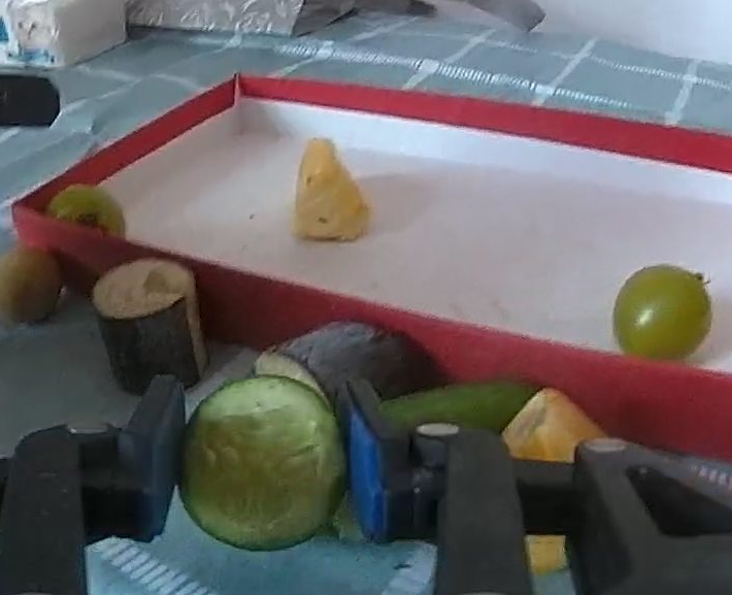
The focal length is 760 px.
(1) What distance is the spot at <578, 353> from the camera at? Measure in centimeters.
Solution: It's about 21.3 centimeters away.
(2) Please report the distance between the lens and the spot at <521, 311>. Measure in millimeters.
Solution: 290 millimeters from the camera.
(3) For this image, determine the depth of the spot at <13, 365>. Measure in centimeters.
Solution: I'd say 25.5 centimeters.
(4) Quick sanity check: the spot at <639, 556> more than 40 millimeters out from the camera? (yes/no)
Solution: Yes
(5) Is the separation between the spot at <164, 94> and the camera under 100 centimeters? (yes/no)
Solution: Yes
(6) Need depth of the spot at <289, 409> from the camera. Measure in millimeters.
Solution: Looks like 122 millimeters.
